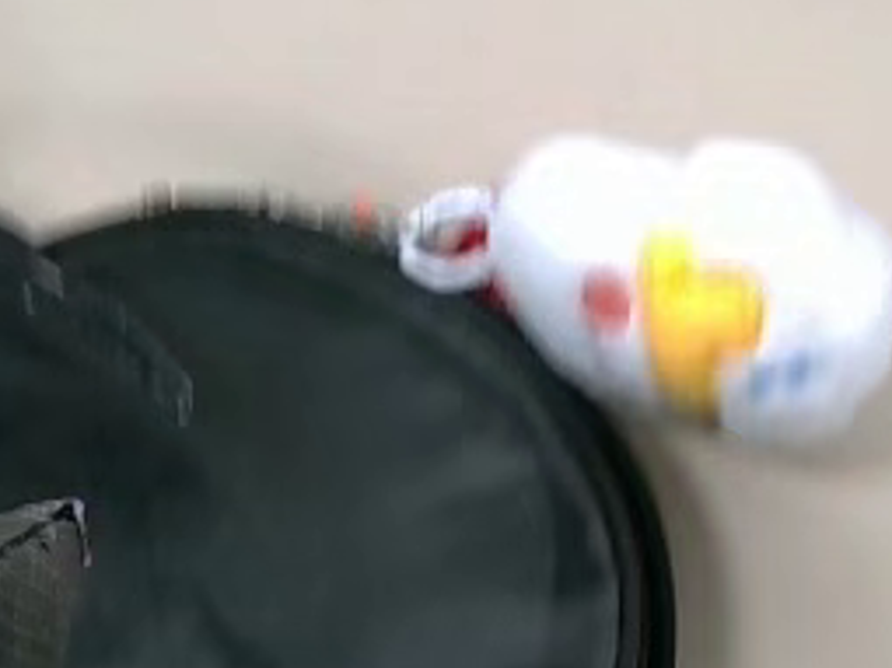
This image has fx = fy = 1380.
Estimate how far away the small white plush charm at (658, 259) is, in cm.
23.4
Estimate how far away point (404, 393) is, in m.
0.242
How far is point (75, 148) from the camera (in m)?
0.307
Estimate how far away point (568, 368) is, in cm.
24.2
